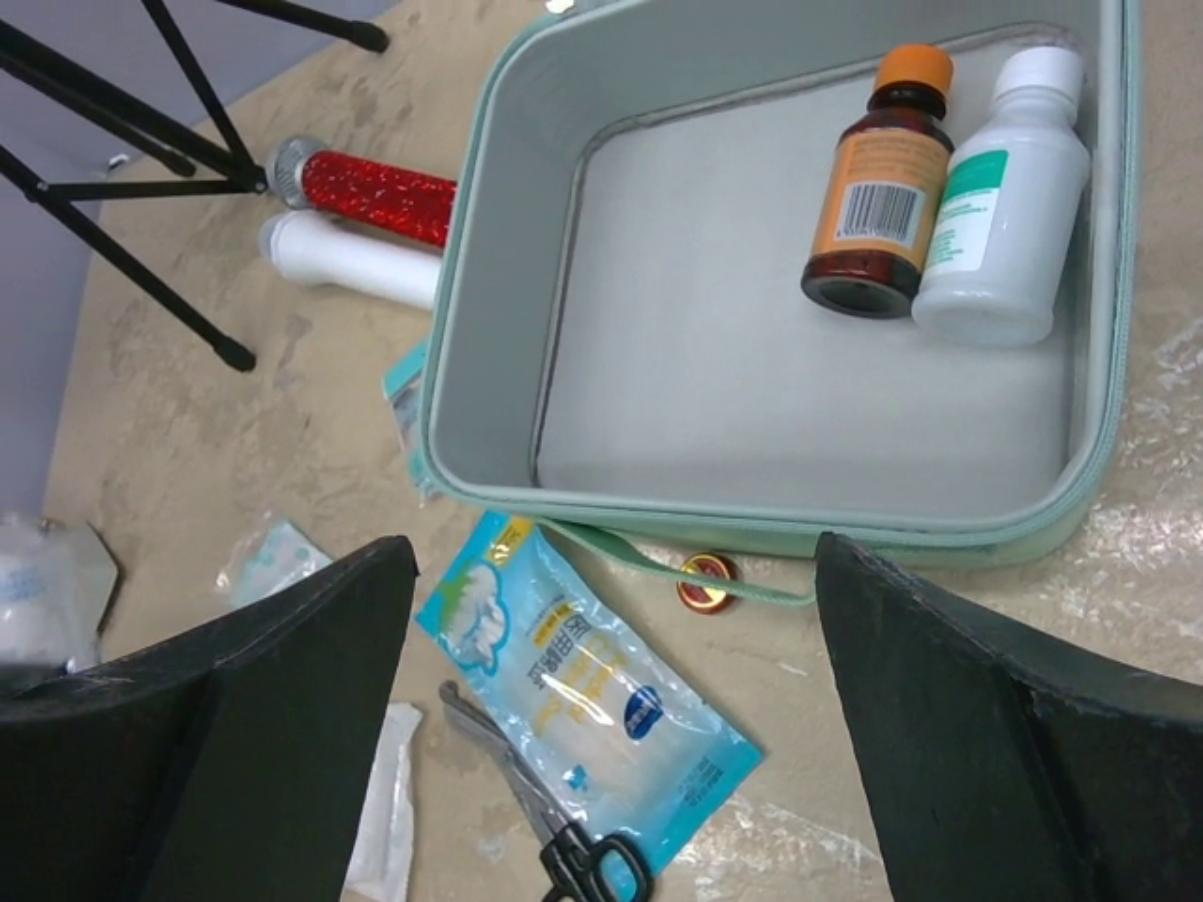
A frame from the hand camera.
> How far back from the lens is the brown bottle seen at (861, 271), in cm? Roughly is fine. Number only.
27
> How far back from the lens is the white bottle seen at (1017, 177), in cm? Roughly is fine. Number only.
24
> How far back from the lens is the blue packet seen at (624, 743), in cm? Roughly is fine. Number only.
32
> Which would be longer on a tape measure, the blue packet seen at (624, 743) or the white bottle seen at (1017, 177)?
blue packet
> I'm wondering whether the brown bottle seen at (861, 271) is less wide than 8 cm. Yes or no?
Yes.
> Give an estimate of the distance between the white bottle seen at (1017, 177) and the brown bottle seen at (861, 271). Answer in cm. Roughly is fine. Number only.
6
